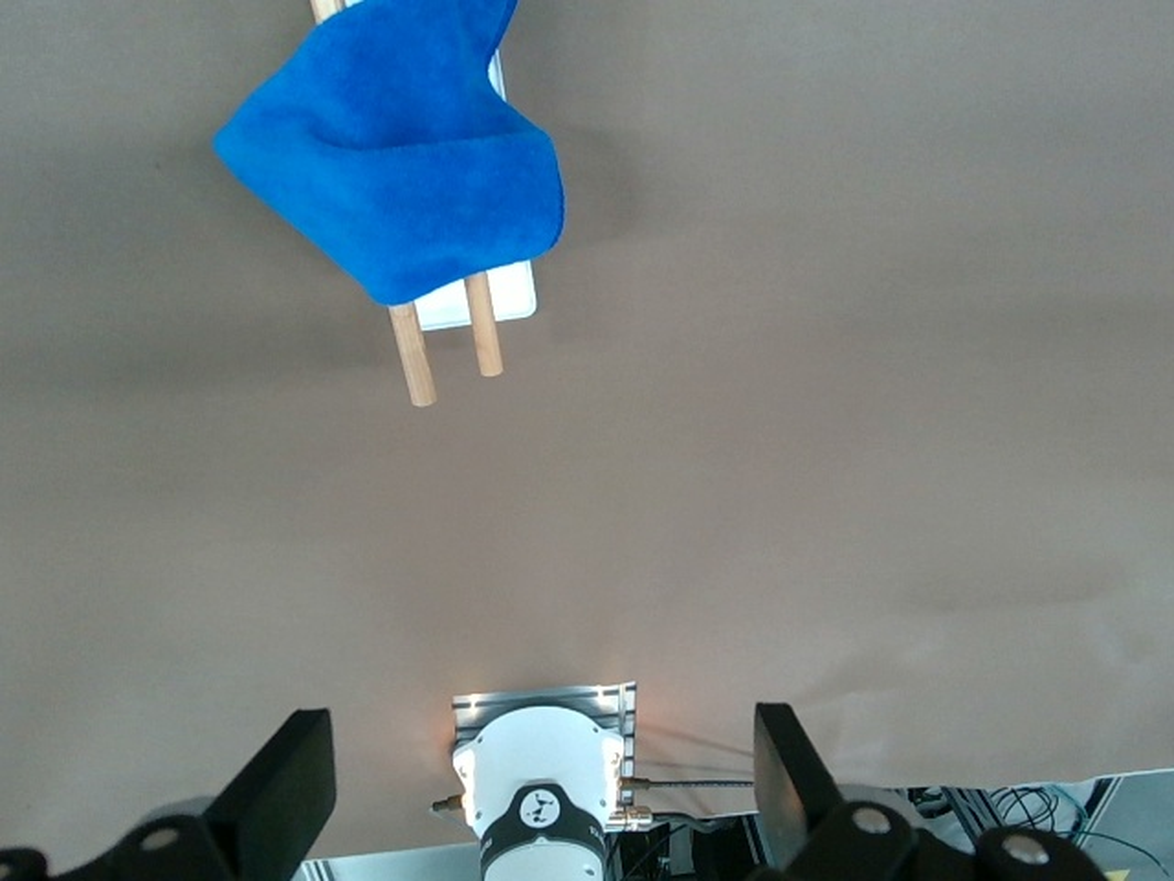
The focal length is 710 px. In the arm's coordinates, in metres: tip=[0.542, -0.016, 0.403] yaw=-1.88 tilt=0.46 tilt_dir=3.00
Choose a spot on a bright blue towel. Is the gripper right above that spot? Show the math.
Bright blue towel: at (380, 142)
Spot straight below the gripper: (525, 244)
Offset right in the image ≈ -0.067 m
Offset up in the image ≈ 0.090 m
Image right, in the arm's axes = (cos(yaw), sin(yaw)) = (cos(-1.88), sin(-1.88)) = (-0.304, -0.953)
Image up, in the arm's axes = (-sin(yaw), cos(yaw)) = (0.953, -0.304)
Move = offset right · image right + offset up · image up = -0.067 · (-0.304, -0.953) + 0.090 · (0.953, -0.304) = (0.106, 0.036) m
Goal = tip + move = (0.542, -0.016) + (0.106, 0.036) = (0.648, 0.020) m
Distance to move = √(0.106² + 0.036²) = 0.112 m
Lined up (within 0.02 m)? 0.112 ≥ 0.02, so no
